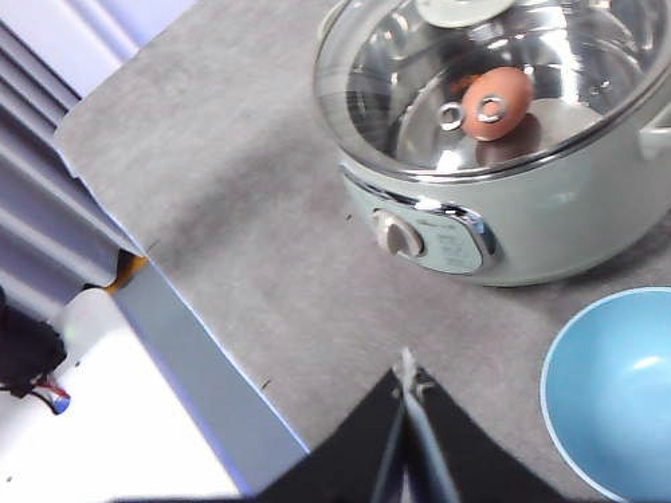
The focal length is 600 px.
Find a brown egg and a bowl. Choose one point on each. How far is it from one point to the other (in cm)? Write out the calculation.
Brown egg: pixel (497, 98), depth ~ 41.1 cm
Bowl: pixel (670, 400), depth ~ 35.0 cm
Offset in the image plane ~ 21.2 cm
Depth offset = 41.1 - 35.0 = 6.1 cm
Straight-line distance = sqrt(offset in the image plane**2 + depth offset**2) = sqrt(21.2**2 + 6.1**2) = 22.1 cm
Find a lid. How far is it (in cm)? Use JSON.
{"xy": [595, 22], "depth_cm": 42.1}
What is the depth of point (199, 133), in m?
0.66
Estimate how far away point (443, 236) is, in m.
0.36
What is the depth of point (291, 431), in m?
0.44
